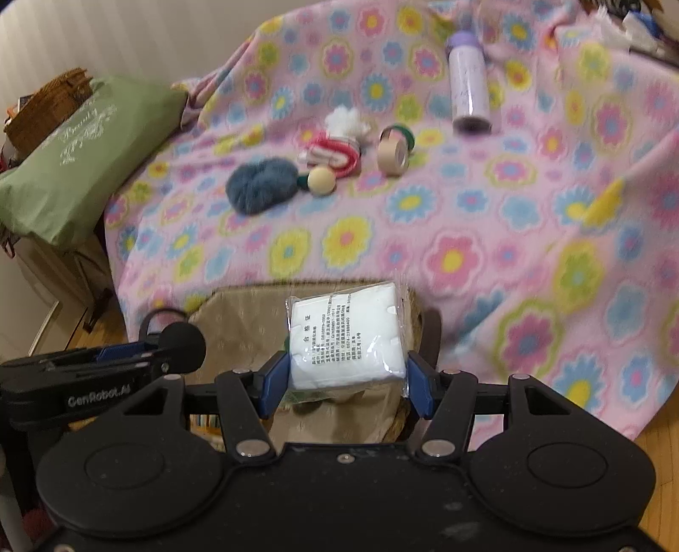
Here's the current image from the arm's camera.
How far away does pixel column 148, row 145 sit from the point where this was shot?
a) 30.9 centimetres
b) 52.7 centimetres
b
From this vantage point, how far off is pixel column 589, row 172?
a) 6.8 centimetres
b) 16.1 centimetres
c) 25.0 centimetres
d) 10.4 centimetres
c
Please report the distance between the lens and pixel column 190, row 48.
a) 52.1 centimetres
b) 30.8 centimetres
a
In this picture, how far from the camera is pixel column 444, row 259?
a) 28.3 centimetres
b) 19.7 centimetres
a
From the camera, how far is pixel column 458, row 189?
a) 21.6 centimetres
b) 33.7 centimetres
b
